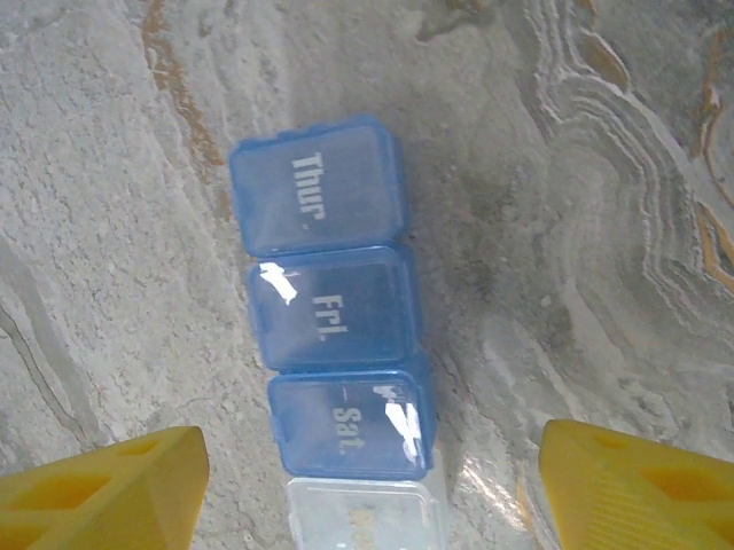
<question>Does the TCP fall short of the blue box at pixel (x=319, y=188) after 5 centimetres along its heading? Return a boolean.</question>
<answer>False</answer>
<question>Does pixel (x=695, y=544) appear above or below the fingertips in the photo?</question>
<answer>Below.</answer>
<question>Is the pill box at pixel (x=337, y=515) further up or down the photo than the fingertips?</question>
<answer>Down.</answer>
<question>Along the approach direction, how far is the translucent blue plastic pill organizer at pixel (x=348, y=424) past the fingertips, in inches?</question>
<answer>0.6 inches.</answer>
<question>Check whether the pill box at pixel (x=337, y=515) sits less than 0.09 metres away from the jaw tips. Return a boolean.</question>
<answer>True</answer>
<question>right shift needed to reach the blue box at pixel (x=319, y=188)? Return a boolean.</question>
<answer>False</answer>
